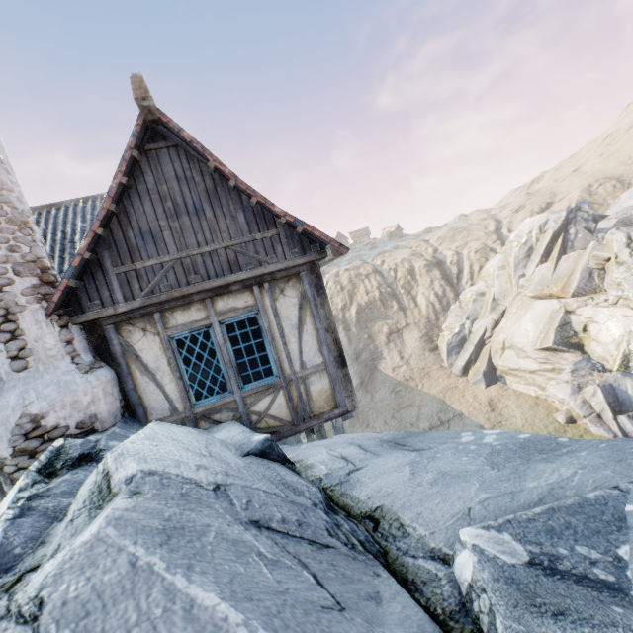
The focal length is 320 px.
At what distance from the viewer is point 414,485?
346cm

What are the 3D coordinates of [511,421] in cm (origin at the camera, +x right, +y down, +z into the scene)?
(1227, 661, 1988)

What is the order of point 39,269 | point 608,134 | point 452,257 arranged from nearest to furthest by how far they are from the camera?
1. point 39,269
2. point 452,257
3. point 608,134

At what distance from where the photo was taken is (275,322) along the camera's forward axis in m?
5.88

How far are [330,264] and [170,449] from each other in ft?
191

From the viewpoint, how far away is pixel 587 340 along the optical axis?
65.9 feet

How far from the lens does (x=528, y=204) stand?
4819 cm

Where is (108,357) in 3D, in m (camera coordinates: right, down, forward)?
(-3.46, 0.68, 5.27)

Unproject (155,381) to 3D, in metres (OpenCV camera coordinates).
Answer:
(-2.75, 1.11, 5.41)

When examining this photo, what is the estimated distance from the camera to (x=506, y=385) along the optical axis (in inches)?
904

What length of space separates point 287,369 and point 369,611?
4.22m

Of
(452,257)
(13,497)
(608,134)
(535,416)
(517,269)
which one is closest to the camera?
(13,497)

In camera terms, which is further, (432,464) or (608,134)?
(608,134)

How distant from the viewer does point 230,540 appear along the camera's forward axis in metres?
2.11

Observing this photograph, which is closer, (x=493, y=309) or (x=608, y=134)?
(x=493, y=309)

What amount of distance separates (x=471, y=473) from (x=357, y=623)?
2.20 m

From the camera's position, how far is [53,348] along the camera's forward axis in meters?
4.62

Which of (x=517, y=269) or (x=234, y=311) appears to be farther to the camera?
(x=517, y=269)

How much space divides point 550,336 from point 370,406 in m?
13.7

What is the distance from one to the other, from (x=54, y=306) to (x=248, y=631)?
505 centimetres

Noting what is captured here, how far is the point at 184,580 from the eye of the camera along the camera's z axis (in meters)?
1.63

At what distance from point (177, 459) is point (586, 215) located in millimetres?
32223

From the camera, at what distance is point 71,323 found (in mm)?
4945
